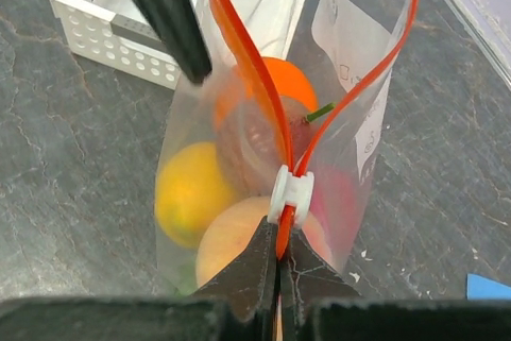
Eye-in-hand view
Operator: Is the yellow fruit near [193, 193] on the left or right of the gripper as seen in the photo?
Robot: It's left for the yellow fruit near [193, 193].
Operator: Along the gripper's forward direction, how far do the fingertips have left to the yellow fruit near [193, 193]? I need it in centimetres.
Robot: 6.8 centimetres ahead.
